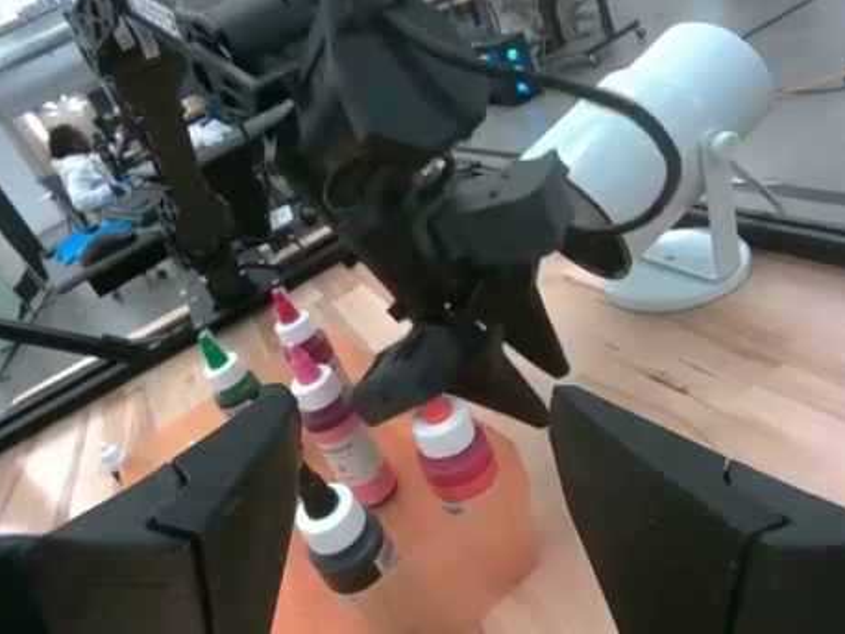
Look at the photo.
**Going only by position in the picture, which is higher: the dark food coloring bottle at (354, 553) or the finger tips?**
In the picture, the finger tips appear higher than the dark food coloring bottle at (354, 553).

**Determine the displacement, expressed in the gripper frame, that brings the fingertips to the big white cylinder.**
That's 19.3 centimetres right, 5.9 centimetres up and 30.2 centimetres forward.

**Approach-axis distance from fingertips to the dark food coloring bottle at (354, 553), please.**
About 10.1 centimetres.

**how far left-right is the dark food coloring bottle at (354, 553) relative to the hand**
Maybe 1.8 centimetres left.

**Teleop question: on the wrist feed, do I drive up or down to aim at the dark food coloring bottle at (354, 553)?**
Shift down, then it points at the dark food coloring bottle at (354, 553).

